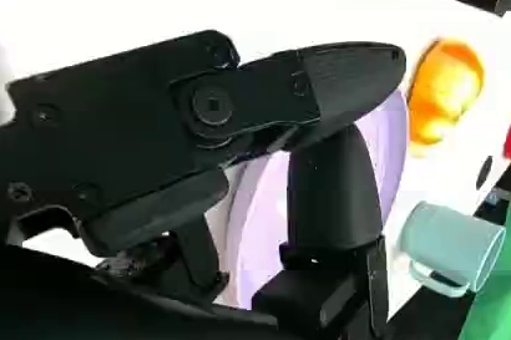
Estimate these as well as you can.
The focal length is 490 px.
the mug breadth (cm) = 11.4
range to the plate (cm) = 27.5
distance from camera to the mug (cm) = 52.3
